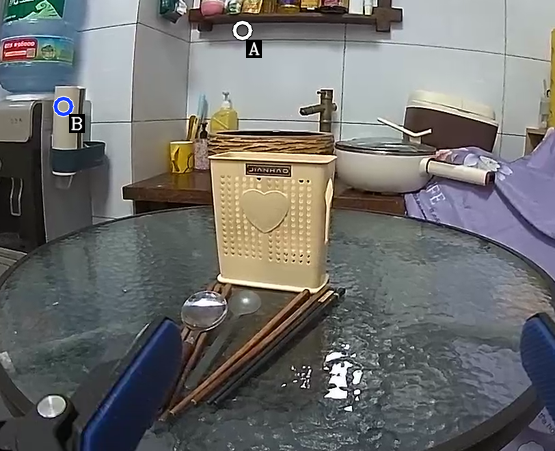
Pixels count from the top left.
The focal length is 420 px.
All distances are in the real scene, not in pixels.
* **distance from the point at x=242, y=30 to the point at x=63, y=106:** 30 inches.
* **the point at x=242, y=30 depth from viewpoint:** 58 inches.
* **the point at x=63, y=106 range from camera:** 40 inches.
